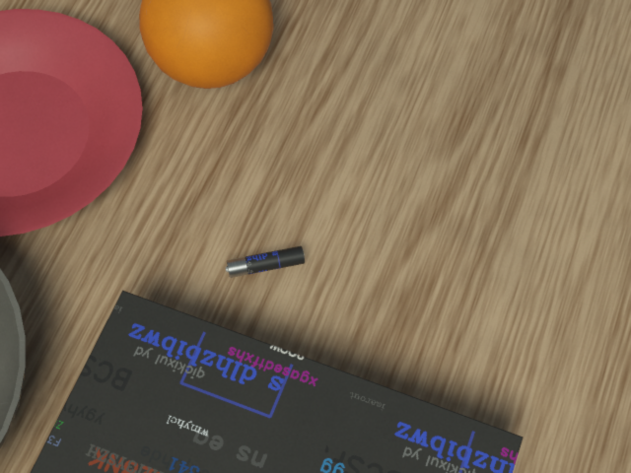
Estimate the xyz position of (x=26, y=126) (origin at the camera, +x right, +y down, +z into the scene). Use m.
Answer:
(-0.177, -0.067, 0.640)

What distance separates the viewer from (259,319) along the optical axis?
0.59 m

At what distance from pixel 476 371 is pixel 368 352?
6.1 centimetres

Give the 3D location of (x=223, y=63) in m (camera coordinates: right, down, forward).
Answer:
(-0.054, -0.101, 0.610)

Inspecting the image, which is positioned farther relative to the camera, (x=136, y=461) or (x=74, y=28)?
(x=74, y=28)

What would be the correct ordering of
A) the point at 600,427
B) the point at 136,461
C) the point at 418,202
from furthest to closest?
the point at 418,202 → the point at 600,427 → the point at 136,461

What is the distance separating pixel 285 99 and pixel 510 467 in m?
0.27

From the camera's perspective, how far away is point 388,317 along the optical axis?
1.935 feet

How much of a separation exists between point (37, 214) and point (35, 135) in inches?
2.47

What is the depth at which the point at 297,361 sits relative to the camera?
1.739 feet

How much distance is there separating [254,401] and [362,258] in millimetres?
124

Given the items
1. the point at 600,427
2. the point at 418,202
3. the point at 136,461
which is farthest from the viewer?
the point at 418,202

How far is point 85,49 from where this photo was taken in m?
0.65

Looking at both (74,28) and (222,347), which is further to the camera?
(74,28)

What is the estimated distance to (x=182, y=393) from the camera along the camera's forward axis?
52.2cm

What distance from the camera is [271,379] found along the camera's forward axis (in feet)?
1.73

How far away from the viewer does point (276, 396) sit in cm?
52.2

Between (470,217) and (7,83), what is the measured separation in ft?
0.98

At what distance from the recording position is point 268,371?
1.731 feet

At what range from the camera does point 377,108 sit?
65.1 centimetres

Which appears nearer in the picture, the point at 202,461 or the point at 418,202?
the point at 202,461

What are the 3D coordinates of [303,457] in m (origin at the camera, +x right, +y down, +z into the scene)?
(-0.006, 0.108, 0.508)

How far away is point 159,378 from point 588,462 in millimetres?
230
